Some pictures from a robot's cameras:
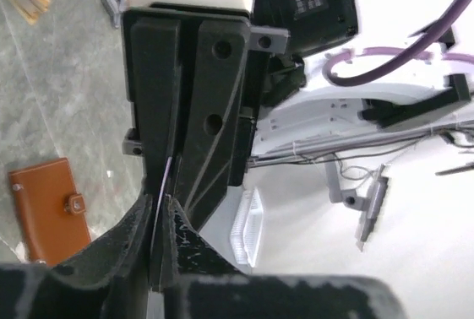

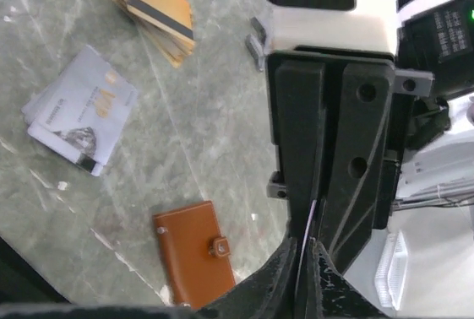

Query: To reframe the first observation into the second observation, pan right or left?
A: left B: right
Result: A
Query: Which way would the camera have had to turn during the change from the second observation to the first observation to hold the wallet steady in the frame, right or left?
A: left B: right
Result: A
